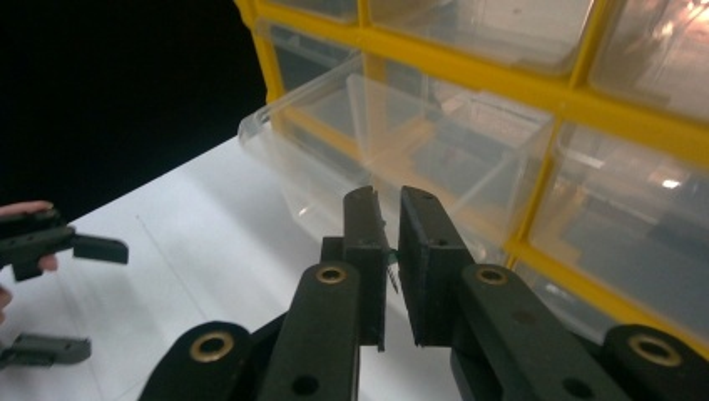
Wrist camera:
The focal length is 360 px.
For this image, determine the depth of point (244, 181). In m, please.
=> 0.466 metres
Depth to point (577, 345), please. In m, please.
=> 0.054 metres
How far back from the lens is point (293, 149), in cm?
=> 16.0 centimetres
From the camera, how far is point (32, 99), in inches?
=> 35.7 inches
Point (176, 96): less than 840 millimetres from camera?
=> No
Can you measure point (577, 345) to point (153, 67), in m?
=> 1.224 metres
